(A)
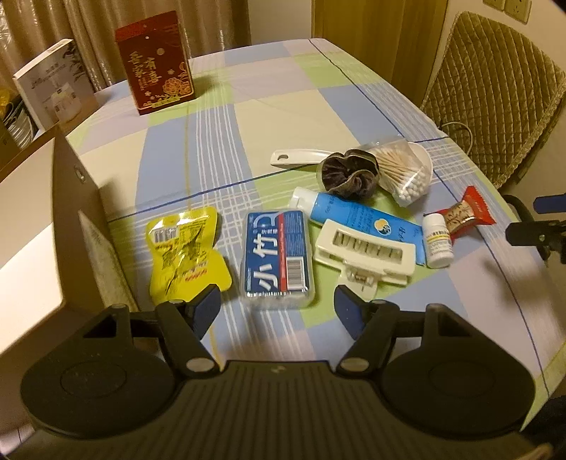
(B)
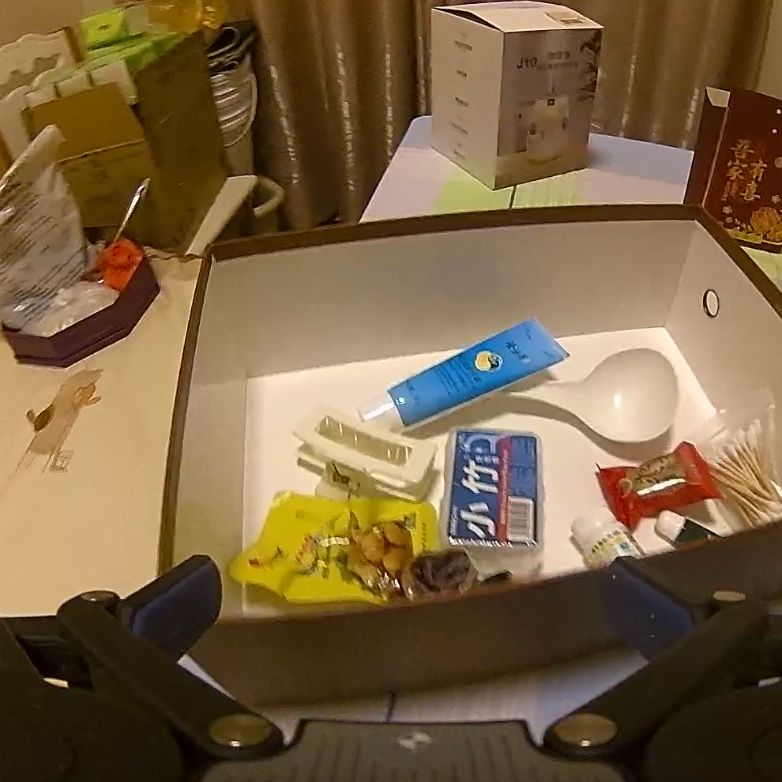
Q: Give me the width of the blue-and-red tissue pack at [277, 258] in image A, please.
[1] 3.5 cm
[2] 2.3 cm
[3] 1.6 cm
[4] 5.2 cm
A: [4]
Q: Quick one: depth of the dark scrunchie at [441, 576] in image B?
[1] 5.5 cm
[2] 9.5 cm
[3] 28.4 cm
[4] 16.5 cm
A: [3]
